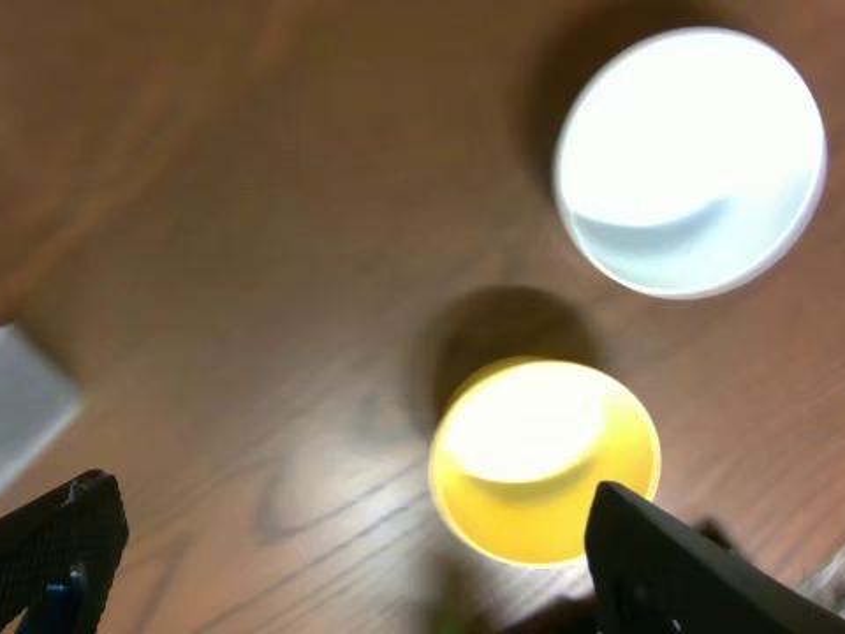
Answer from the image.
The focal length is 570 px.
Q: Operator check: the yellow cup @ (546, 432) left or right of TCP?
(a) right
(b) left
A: a
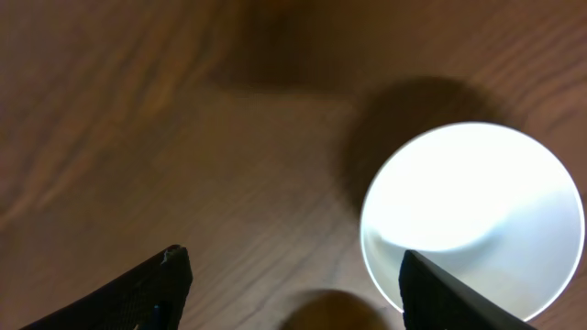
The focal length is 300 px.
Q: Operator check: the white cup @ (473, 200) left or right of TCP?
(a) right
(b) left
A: a
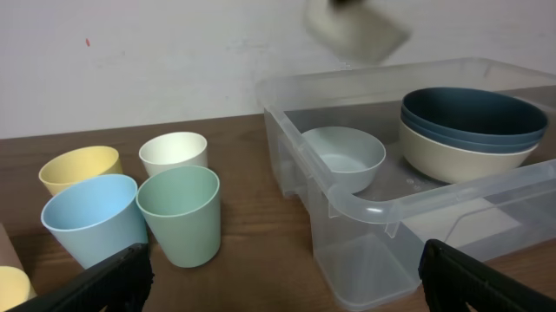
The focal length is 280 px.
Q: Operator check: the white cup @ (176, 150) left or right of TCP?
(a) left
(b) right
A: a
